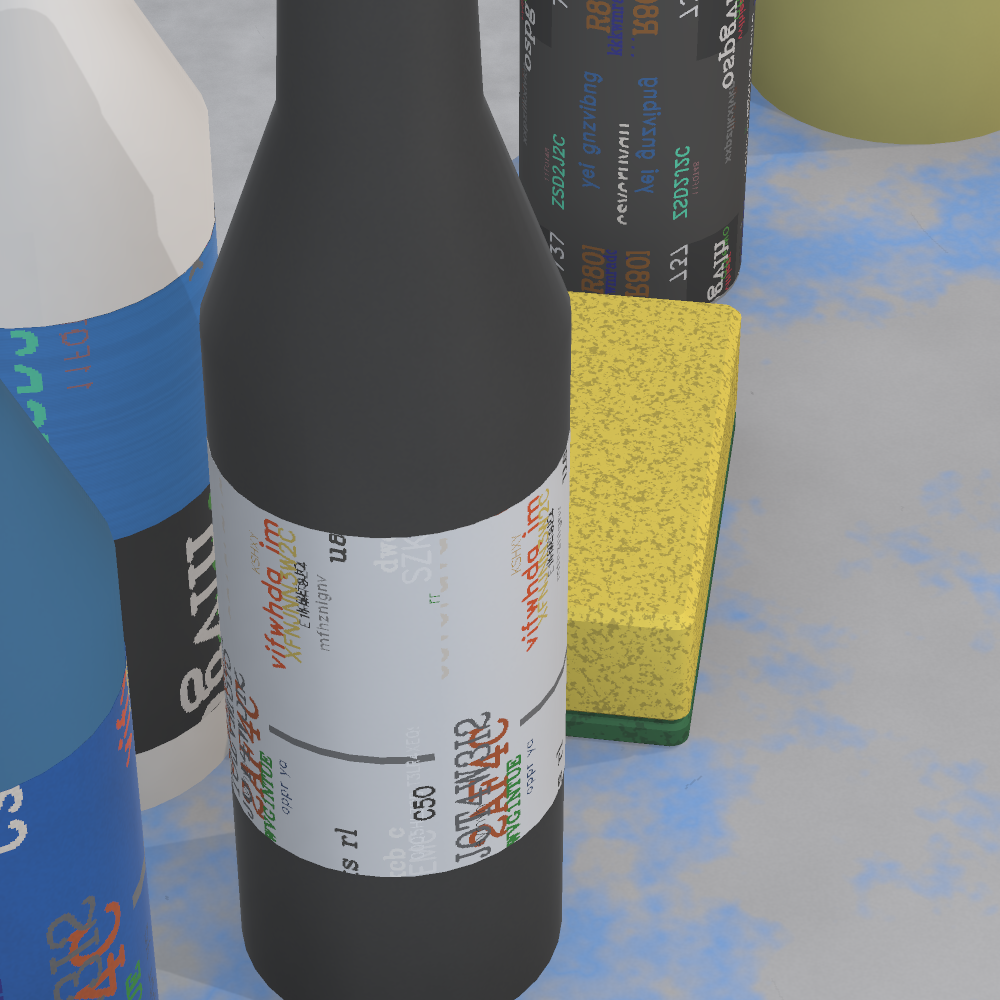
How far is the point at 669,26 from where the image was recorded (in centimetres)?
70.3

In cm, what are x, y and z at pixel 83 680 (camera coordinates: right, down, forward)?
(-6.0, 2.6, 46.7)

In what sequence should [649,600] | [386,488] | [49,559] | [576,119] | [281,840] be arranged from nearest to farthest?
1. [49,559]
2. [386,488]
3. [281,840]
4. [649,600]
5. [576,119]

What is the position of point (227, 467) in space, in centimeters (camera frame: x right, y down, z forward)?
(-4.4, -0.5, 52.1)

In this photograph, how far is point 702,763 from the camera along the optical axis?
0.64 metres

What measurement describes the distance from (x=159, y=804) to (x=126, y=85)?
154 millimetres

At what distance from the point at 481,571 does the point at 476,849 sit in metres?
0.06

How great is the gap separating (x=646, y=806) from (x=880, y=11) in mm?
256

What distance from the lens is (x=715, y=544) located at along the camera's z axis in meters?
0.69

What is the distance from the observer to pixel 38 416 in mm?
565

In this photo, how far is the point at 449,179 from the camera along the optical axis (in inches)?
19.24

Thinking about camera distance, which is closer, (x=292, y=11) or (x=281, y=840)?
(x=292, y=11)

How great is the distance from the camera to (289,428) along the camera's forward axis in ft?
1.65

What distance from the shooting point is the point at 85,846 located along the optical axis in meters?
0.48

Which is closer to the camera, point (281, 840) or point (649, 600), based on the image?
point (281, 840)

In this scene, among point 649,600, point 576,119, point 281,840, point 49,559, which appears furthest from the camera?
point 576,119

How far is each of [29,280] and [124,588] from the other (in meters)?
0.07

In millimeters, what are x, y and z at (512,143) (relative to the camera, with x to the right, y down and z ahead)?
(9, -244, 2210)

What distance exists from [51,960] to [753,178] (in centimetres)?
37.5

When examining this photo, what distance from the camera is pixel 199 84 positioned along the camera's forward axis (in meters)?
2.27

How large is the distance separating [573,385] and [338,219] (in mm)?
199

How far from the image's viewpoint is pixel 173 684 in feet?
2.02
